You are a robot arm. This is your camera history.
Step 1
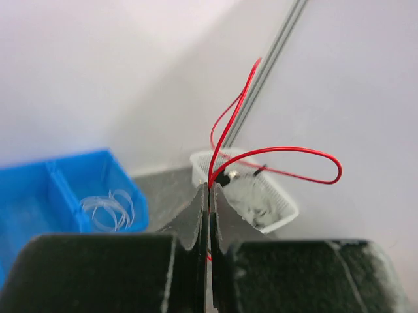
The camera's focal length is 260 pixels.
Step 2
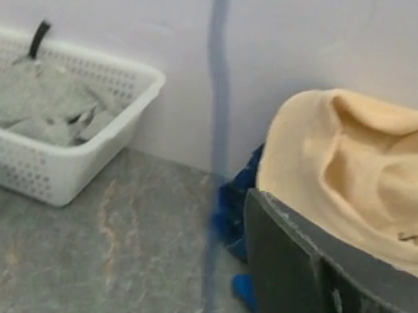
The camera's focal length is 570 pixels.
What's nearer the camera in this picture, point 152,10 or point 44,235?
Should be point 44,235.
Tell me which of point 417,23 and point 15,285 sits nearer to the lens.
Looks like point 15,285.
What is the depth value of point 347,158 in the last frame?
Point 347,158 in the last frame sits about 58.8 centimetres away.
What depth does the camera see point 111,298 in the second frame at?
That's 55.2 centimetres.
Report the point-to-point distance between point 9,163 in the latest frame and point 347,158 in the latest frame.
About 36.0 centimetres, straight-line.
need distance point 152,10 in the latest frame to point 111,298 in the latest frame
Around 38.4 centimetres.
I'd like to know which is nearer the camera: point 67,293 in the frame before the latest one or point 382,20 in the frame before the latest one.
Point 67,293 in the frame before the latest one sits closer.
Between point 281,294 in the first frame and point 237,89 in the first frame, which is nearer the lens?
Looks like point 281,294 in the first frame.
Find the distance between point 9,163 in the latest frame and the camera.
Maybe 62.0 centimetres.
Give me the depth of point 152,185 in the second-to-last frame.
86.6 centimetres or so.
